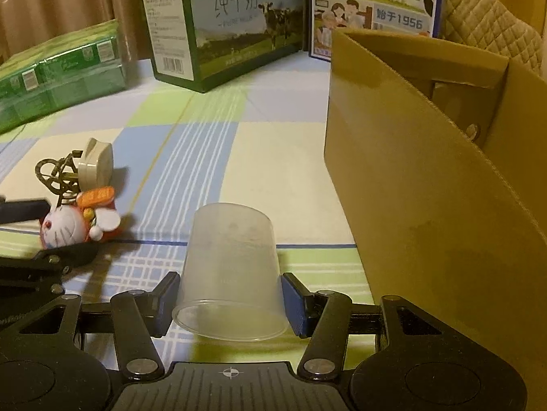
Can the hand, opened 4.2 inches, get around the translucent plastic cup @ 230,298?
Yes.

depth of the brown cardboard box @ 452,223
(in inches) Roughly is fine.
3 inches.

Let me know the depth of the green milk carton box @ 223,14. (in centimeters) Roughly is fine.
36 centimeters.

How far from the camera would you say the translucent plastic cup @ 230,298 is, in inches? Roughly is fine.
5 inches.

